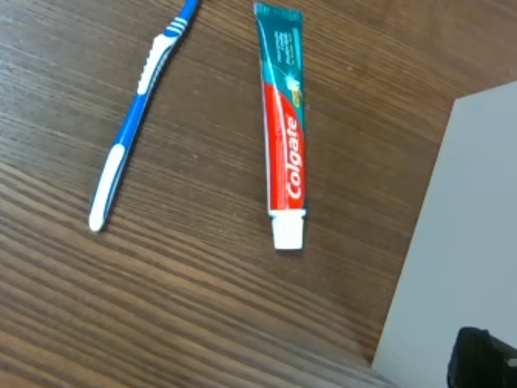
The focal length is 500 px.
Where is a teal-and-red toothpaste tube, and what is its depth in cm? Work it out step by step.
Position in the image: (278, 20)
Edges: (278, 7), (285, 248)
Size in the image = √((285 − 278)² + (248 − 7)²) = 241 px
Real size ≈ 14.2 cm
Distance = focal length × real size / size in the image = 500 × 14.2 / 241 = 29.5 cm
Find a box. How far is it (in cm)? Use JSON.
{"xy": [491, 279], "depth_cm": 24.6}
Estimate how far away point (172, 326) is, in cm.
28.7
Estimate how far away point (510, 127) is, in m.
0.27
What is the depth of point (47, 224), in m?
0.28
